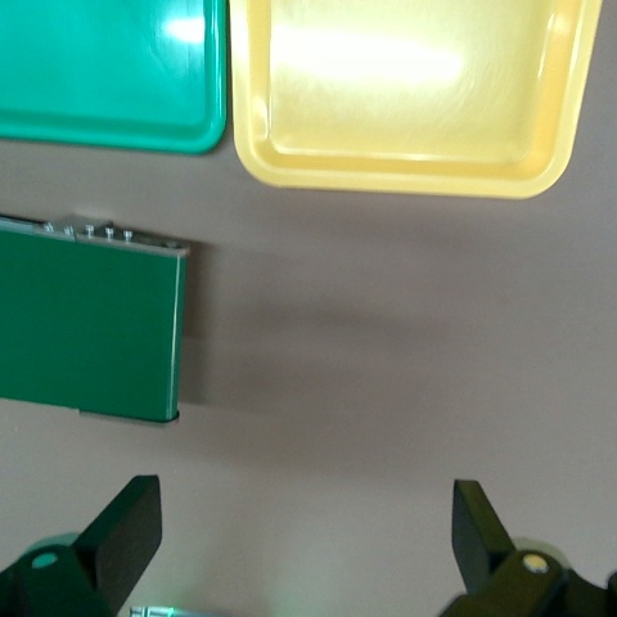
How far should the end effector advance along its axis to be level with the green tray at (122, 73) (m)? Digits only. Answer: 0.260
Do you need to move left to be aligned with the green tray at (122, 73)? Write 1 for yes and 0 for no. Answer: 1
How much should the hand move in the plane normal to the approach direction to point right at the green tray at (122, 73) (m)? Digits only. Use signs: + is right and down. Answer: -0.164, -0.221
